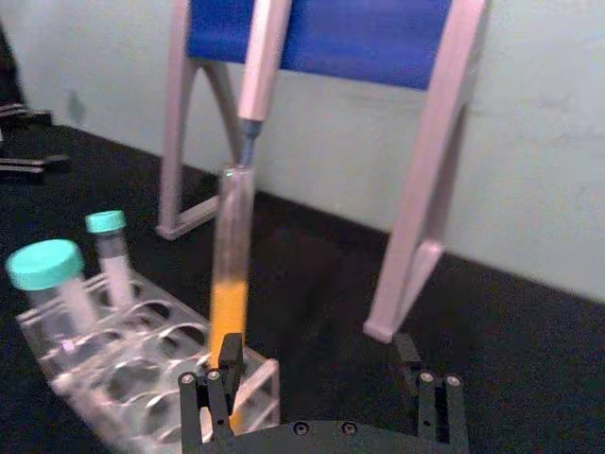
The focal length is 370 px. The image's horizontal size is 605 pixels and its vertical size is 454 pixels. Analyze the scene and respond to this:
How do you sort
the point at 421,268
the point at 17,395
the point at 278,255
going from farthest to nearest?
the point at 278,255 > the point at 421,268 > the point at 17,395

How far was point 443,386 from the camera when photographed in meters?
0.130

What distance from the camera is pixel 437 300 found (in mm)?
374

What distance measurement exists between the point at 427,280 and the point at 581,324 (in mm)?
144

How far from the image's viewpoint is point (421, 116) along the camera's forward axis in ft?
1.332

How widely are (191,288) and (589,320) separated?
391mm

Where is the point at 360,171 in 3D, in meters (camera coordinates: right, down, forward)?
(0.077, -0.071, 0.474)

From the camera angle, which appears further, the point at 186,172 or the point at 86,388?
the point at 186,172

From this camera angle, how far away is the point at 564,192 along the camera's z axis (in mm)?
359

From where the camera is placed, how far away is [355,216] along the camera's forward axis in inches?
19.90

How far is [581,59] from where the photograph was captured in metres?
0.311

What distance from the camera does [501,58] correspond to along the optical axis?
1.118ft

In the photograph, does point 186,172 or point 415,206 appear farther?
point 186,172

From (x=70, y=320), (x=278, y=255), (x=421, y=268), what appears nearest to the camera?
(x=70, y=320)

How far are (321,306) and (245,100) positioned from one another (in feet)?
0.666

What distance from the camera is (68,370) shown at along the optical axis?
24.4 centimetres

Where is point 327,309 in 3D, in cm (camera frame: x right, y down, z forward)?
(2.6, 7.9, 35.9)

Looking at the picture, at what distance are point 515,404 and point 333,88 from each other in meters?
0.365

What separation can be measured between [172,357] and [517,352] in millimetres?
285

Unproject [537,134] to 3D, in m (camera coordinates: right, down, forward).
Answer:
(0.226, -0.088, 0.351)

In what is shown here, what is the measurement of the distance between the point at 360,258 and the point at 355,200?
0.097 meters

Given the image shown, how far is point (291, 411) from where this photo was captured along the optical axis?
270 mm

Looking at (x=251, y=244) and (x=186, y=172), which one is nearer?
(x=251, y=244)
